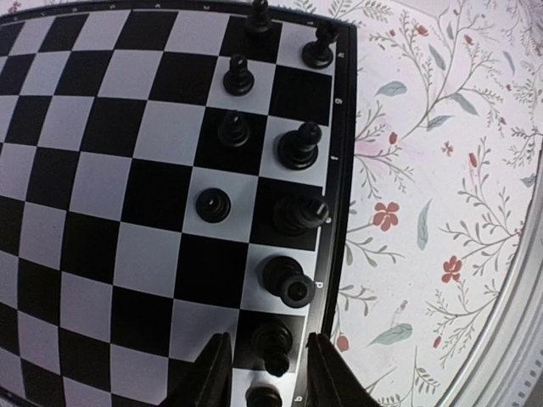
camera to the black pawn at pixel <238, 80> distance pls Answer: 5.2 inches
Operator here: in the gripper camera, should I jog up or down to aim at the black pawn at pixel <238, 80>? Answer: up
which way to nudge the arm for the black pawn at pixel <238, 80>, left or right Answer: left
